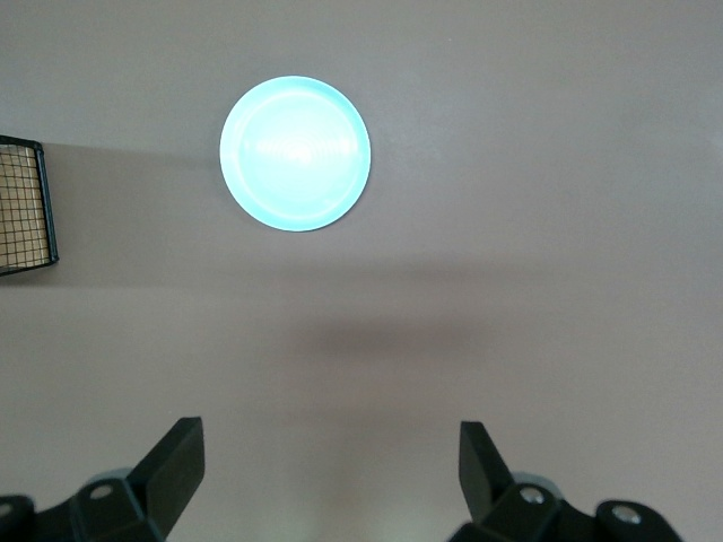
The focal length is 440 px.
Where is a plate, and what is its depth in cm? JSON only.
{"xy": [295, 153], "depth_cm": 55.0}
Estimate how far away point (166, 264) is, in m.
0.579
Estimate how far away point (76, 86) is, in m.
0.540
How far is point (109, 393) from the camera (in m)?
0.614
